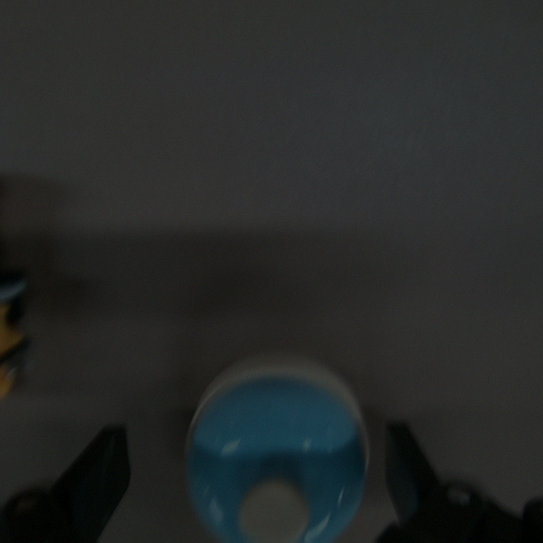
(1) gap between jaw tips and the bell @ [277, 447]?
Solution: Approximately 3.9 centimeters.
